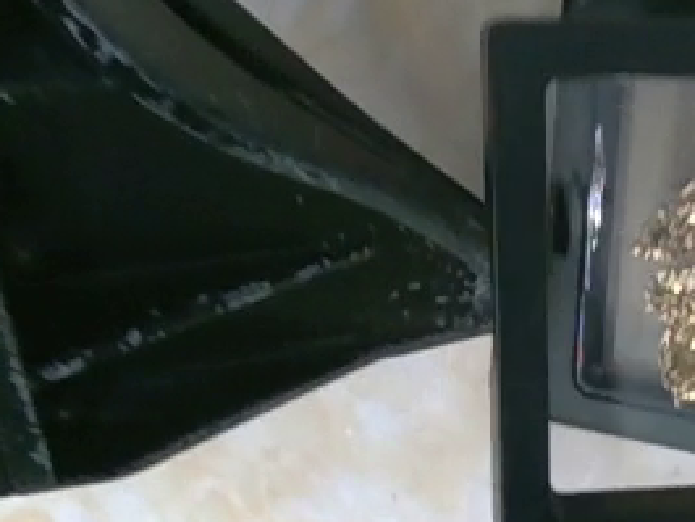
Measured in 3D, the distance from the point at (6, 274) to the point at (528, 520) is 6.8 centimetres.
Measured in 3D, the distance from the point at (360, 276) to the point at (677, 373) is 5.0 centimetres.
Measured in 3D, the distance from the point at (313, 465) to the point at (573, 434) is 6.4 centimetres.
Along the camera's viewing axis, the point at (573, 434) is 18.9 centimetres out.
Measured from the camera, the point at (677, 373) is 16.9 centimetres away.
